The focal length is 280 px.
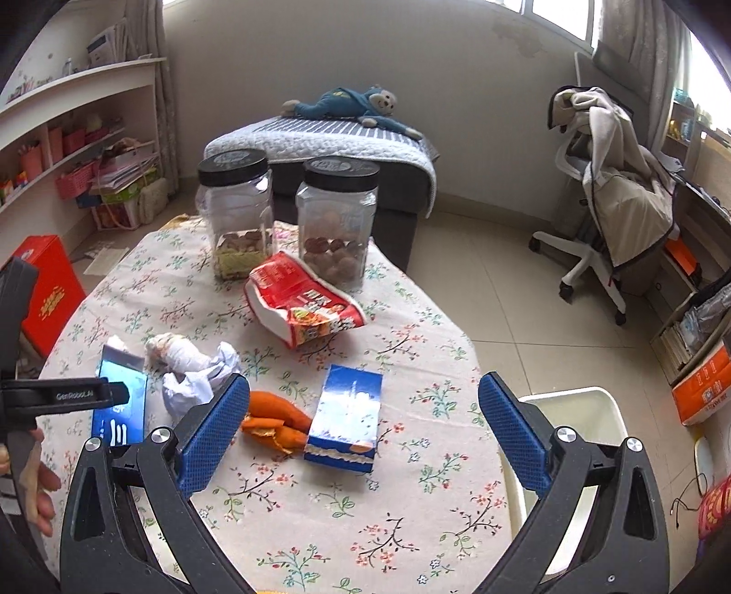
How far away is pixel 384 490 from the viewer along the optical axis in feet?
0.674

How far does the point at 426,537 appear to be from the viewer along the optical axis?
173 millimetres

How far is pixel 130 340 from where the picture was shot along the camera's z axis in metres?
0.268

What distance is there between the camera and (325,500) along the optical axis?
0.193 metres

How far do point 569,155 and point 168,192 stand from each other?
5.954ft

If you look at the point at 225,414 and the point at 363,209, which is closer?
the point at 225,414

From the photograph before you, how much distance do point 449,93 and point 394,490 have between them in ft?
4.076

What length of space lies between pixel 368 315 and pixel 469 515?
258mm

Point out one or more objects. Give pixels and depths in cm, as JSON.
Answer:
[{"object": "white bin", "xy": [580, 416], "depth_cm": 31.0}, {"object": "small blue box", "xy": [345, 423], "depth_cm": 22.1}, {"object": "red snack bag", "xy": [302, 302], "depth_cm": 30.7}, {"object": "orange peel", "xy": [274, 423], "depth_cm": 21.9}]

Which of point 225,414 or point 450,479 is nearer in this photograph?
point 225,414

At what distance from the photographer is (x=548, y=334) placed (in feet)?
2.433

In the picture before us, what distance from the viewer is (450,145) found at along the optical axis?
103.9 cm

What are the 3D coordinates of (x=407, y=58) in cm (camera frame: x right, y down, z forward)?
(16.2, -93.4, 79.1)

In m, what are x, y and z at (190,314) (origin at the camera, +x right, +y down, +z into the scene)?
(-0.226, 0.020, 0.314)

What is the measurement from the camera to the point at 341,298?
0.316 meters

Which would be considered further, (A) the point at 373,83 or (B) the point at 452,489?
(A) the point at 373,83

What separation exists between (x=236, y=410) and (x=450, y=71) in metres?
1.249

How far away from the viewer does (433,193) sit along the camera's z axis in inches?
22.89
